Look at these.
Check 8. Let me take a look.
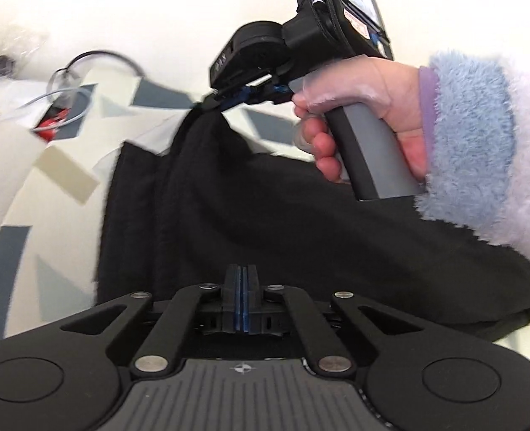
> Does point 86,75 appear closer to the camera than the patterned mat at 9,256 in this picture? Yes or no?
no
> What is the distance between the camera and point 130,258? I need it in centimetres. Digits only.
22.5
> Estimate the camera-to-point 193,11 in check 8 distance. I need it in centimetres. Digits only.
40.9
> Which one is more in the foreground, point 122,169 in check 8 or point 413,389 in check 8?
point 413,389 in check 8
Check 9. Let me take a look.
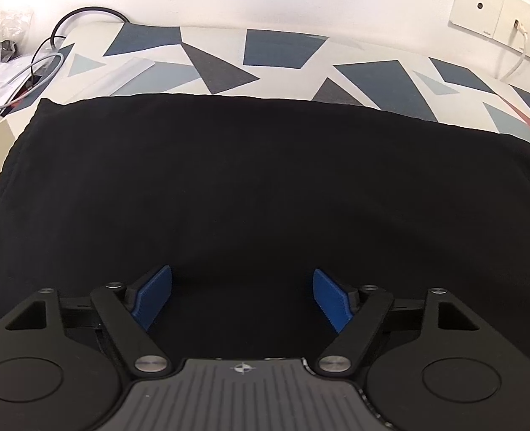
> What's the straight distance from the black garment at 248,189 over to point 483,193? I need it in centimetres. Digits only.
19.0
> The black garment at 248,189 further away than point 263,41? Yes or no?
no
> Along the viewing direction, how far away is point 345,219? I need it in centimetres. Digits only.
19.2
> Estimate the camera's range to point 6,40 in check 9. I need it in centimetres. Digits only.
34.9
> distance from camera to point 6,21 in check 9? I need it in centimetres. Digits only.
32.5
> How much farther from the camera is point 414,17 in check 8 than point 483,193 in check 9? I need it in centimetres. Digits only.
28.3
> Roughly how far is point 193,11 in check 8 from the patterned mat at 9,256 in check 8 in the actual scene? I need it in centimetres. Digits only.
43.3
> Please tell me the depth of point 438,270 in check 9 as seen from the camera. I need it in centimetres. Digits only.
17.5
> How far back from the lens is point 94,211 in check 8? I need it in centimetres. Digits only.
25.2
